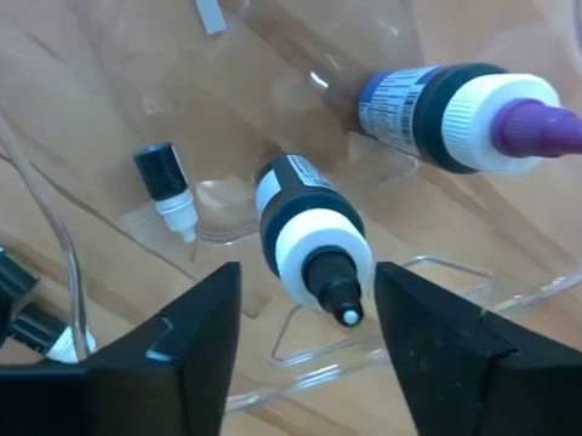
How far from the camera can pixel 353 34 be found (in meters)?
0.187

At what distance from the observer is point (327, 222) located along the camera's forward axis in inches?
4.40

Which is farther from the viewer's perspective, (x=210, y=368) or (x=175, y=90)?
(x=175, y=90)

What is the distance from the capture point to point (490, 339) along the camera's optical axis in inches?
2.51

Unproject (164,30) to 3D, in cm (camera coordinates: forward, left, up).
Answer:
(17.7, 5.8, 8.5)

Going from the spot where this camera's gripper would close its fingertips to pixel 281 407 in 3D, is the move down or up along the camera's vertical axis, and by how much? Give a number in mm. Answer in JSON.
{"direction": "down", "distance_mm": 103}

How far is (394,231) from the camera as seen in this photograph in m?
0.223

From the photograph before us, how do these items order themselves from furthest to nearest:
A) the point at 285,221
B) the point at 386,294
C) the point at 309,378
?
the point at 309,378, the point at 285,221, the point at 386,294

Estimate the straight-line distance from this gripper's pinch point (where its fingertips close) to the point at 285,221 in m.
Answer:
0.023

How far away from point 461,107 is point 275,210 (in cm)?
6.2

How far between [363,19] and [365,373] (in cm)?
20.3

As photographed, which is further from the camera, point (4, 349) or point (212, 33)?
point (4, 349)

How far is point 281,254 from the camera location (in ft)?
0.373

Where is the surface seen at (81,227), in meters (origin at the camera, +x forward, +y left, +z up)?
(0.201, 0.109, -0.005)

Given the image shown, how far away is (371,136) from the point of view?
195 millimetres

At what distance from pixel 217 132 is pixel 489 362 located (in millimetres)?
163

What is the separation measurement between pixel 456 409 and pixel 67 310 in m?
0.212

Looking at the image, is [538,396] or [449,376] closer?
[538,396]

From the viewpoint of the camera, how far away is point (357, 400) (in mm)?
257

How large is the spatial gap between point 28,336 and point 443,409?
8.10 inches

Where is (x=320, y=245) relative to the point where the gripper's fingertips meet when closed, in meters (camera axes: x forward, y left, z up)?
(0.000, -0.001, 0.011)

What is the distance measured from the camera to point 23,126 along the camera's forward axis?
18.2 centimetres

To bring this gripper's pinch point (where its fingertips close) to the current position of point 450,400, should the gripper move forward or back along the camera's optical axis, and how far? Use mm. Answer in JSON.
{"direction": "back", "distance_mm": 39}

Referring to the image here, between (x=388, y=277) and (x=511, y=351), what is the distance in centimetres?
3.6

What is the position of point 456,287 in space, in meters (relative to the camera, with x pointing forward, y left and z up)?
(0.239, -0.099, -0.042)

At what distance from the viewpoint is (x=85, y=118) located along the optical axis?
0.606 feet

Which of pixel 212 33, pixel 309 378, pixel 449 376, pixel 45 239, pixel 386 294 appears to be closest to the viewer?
pixel 449 376
